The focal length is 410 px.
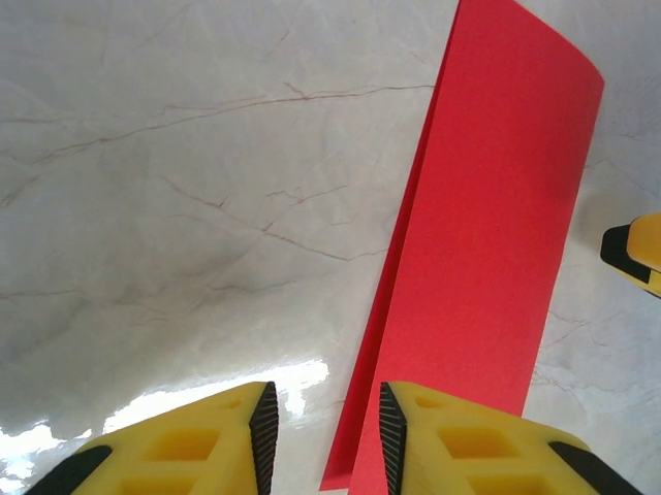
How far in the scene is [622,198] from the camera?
21.4cm

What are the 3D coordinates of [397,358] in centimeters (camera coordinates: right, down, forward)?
(2.6, 4.0, 14.8)

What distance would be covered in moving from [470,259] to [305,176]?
79 millimetres

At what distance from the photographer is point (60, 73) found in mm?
86

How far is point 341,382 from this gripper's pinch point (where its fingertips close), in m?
0.046

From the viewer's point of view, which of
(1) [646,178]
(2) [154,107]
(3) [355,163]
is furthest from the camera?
(1) [646,178]

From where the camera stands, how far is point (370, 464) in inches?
5.91

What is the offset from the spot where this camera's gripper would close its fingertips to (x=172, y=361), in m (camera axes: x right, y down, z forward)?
(-0.041, -0.005, 0.015)

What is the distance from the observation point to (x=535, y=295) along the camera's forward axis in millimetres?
186

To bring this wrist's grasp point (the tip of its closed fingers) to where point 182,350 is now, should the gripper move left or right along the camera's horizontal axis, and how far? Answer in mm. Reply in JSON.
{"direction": "left", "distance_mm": 39}

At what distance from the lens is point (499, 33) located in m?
0.150

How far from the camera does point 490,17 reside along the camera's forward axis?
14.6cm

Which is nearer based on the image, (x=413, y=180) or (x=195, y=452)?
(x=195, y=452)

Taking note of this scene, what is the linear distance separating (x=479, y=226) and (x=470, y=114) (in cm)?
4.3

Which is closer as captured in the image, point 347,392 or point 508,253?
point 347,392

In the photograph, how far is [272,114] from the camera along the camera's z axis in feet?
0.365

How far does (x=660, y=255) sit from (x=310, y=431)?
13.3 centimetres

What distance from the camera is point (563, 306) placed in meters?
0.201

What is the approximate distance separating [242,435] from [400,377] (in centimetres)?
9.6

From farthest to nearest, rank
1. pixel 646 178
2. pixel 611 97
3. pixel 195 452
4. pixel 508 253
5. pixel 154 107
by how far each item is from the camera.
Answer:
pixel 646 178 > pixel 611 97 > pixel 508 253 > pixel 154 107 > pixel 195 452

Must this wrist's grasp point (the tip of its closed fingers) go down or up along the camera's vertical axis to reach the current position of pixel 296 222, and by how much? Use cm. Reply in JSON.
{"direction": "up", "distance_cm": 4.3}

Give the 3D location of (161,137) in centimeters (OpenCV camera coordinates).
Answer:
(-4.0, -2.7, 9.8)

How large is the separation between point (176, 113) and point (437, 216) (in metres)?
0.093

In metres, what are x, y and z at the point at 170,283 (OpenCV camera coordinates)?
(-0.040, 0.009, 0.105)

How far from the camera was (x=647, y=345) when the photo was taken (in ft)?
0.845
